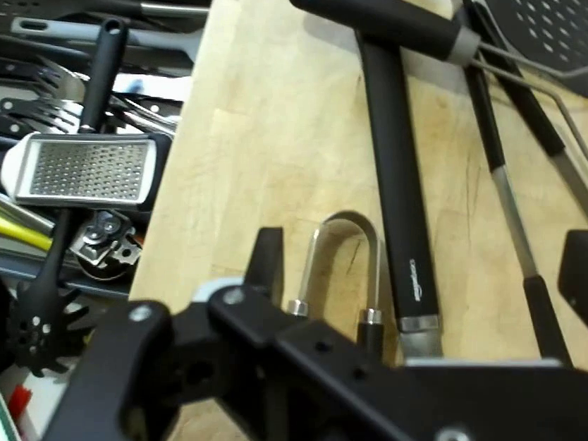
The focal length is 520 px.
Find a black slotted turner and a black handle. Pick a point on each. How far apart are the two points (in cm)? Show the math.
Black slotted turner: at (559, 11), depth ~ 37.6 cm
Black handle: at (414, 292), depth ~ 31.4 cm
Gap across the image ~ 22.4 cm
Depth gap = 37.6 - 31.4 = 6.2 cm
Distance = sqrt(gap across the image**2 + depth gap**2) = sqrt(22.4**2 + 6.2**2) = 23.2 cm
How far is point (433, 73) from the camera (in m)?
0.368
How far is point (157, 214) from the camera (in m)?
0.330
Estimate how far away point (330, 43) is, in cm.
37.0
